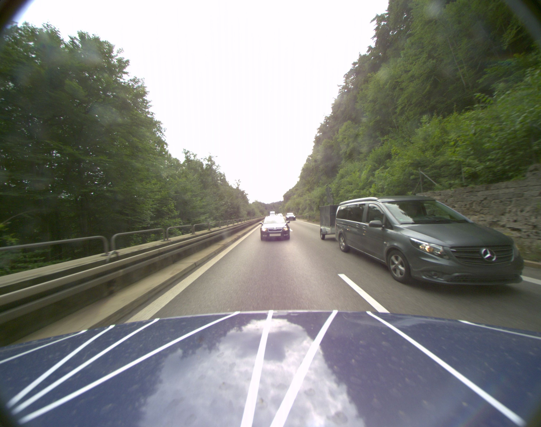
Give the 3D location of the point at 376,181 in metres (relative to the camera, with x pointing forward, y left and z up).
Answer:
(14.36, -7.94, 2.56)

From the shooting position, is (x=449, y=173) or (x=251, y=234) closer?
(x=449, y=173)

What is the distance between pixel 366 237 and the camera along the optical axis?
5517 mm

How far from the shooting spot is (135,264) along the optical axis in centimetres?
414

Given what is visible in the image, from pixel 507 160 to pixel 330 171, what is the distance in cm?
5818

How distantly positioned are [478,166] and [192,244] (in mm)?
11262

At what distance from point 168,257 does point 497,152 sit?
42.2 ft

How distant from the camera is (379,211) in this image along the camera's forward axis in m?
7.44

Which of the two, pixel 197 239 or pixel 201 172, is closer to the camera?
pixel 197 239

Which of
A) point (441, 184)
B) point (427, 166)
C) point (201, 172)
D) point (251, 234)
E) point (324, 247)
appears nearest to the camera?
point (324, 247)

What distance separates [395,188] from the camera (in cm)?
1314

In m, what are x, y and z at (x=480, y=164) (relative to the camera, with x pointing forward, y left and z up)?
(7.79, -8.58, 2.09)

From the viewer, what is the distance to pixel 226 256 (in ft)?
25.9

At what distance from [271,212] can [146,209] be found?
59.5 metres

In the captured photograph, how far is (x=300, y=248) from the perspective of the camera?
30.0ft

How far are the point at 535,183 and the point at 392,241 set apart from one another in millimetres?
4658

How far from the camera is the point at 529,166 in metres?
7.14

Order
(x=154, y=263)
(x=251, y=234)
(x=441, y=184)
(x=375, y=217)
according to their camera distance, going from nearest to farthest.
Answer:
(x=154, y=263) → (x=375, y=217) → (x=441, y=184) → (x=251, y=234)

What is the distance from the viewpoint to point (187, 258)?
22.3 feet

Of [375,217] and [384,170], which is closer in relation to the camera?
[375,217]

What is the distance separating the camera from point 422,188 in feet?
33.5

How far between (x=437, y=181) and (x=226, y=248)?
12.0 metres

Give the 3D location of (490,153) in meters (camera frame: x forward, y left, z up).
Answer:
(7.29, -8.42, 2.39)
